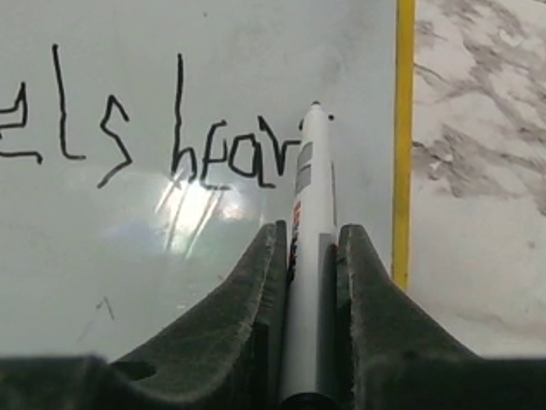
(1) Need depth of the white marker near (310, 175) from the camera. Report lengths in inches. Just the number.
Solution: 6.5
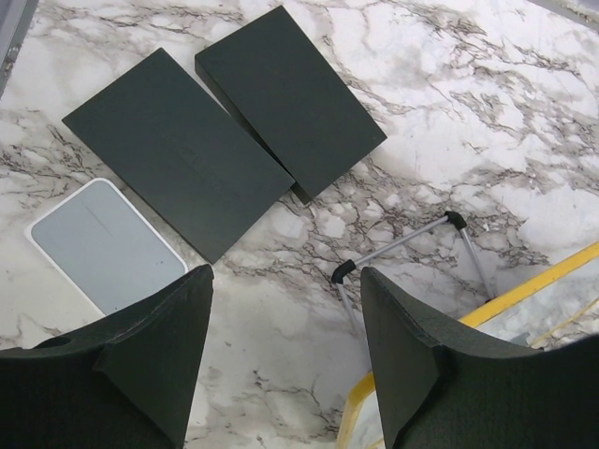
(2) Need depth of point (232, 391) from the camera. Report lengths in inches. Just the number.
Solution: 11.8
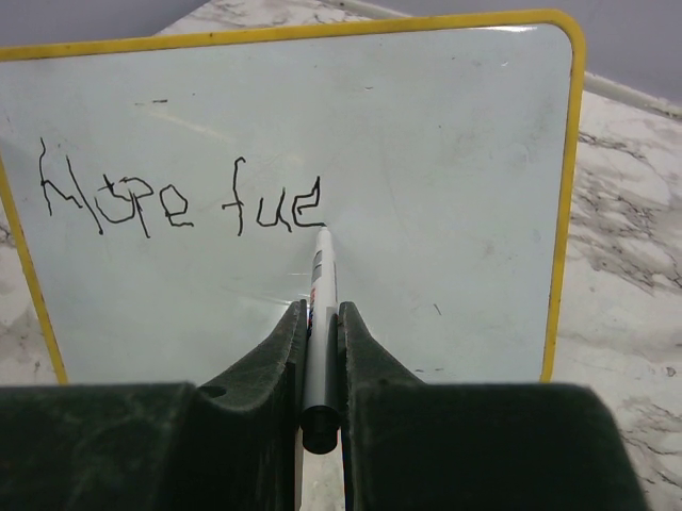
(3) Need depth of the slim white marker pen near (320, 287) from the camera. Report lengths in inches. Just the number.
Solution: 6.1
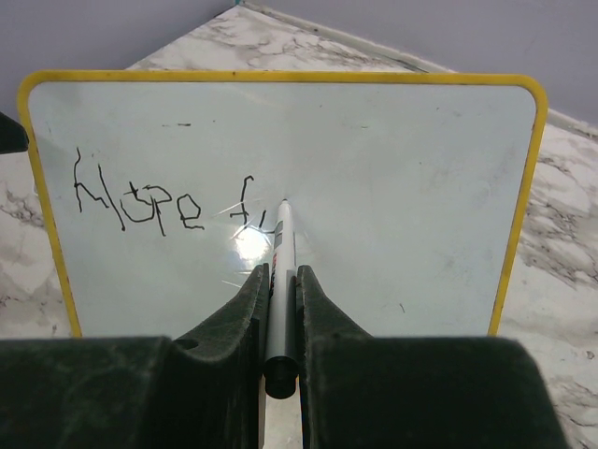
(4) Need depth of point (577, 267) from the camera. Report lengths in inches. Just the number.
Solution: 13.7
